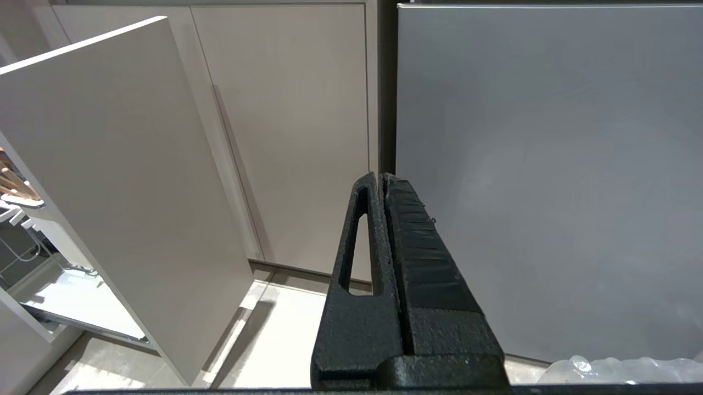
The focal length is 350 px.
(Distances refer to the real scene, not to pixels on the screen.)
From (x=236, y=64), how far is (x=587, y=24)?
0.54 metres

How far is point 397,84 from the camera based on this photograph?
50.6cm

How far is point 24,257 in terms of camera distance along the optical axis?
846mm

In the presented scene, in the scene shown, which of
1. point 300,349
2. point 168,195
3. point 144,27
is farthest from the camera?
point 300,349

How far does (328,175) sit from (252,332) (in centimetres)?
50.1

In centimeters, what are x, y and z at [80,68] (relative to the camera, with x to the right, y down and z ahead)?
(-35.0, -16.4, 45.1)

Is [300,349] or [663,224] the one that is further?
[300,349]

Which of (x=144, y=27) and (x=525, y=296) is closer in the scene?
(x=144, y=27)

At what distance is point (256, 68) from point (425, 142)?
0.34 meters

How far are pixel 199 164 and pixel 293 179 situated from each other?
19.3 centimetres

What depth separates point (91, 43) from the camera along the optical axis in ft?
1.51

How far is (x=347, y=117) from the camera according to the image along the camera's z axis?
645 millimetres

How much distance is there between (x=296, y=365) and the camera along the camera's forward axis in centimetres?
87.8

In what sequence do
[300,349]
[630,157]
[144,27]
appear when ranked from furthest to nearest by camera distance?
[300,349]
[144,27]
[630,157]

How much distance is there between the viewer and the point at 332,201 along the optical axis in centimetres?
78.7

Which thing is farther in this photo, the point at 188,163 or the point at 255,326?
the point at 255,326

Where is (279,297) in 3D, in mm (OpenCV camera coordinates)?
(-213, 287, 1019)

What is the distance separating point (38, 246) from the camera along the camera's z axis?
0.88 metres

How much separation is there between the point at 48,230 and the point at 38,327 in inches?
17.43

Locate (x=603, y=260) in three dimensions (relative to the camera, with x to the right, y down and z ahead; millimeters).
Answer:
(405, 104, 572)

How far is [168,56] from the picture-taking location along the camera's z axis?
1.920ft

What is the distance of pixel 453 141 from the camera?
53.1cm

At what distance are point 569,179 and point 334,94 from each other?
1.296ft
